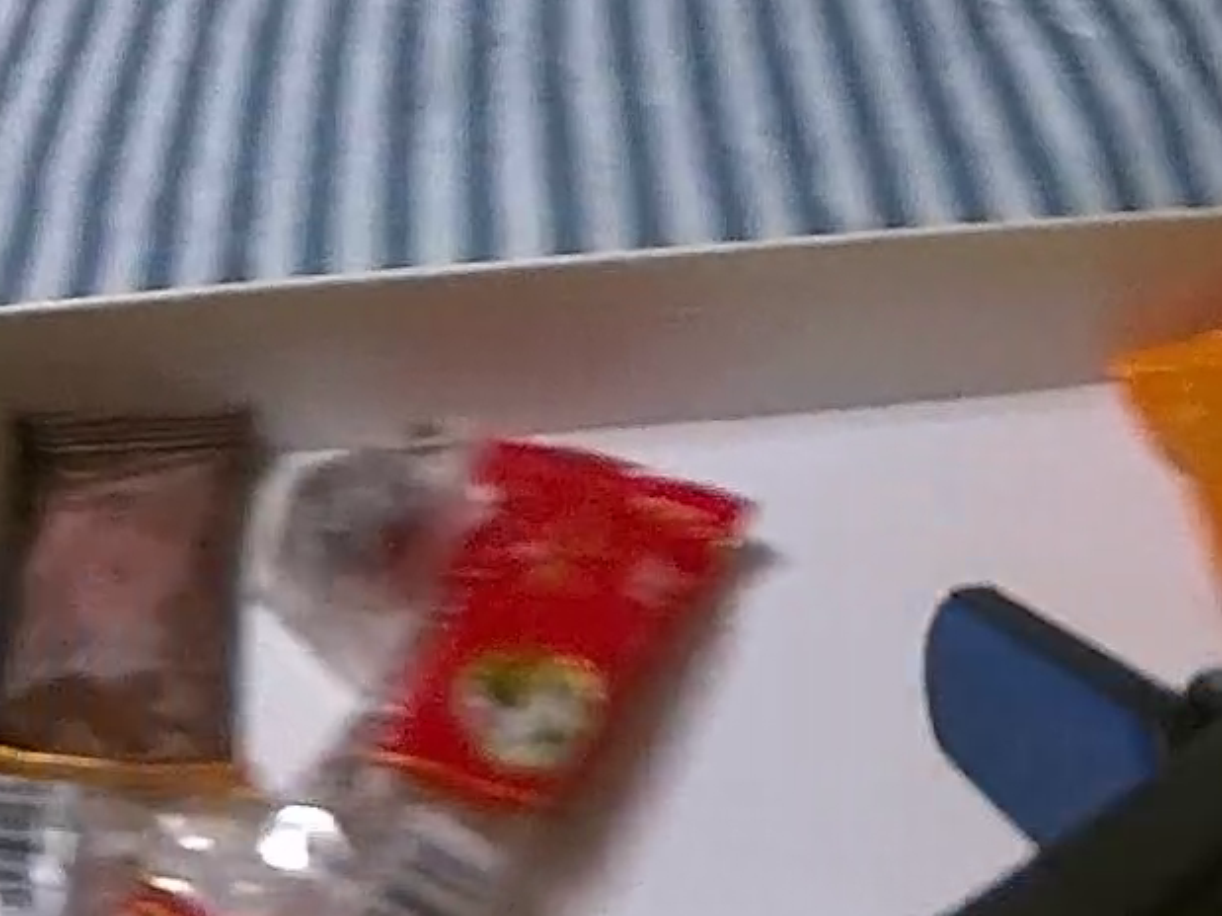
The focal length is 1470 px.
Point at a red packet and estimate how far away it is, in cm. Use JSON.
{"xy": [561, 614], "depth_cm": 26.1}
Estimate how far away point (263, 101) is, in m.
0.42
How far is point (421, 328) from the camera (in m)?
0.31
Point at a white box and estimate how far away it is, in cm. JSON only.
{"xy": [660, 279], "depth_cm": 30.8}
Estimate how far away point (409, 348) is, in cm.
31.7
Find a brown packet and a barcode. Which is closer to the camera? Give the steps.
Brown packet: at (127, 575), depth ≈ 29.4 cm
Barcode: at (18, 841), depth ≈ 23.5 cm
Comparison: 23.5 < 29.4
Answer: barcode
